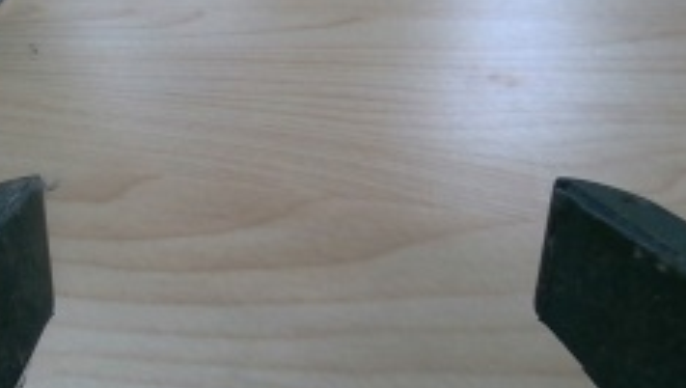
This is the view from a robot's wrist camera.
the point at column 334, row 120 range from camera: 8 inches
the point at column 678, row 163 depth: 8 inches
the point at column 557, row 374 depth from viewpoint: 6 inches
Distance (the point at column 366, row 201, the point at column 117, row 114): 4 inches
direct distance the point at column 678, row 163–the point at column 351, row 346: 4 inches
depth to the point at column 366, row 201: 7 inches
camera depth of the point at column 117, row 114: 8 inches
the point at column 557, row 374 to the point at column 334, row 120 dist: 4 inches
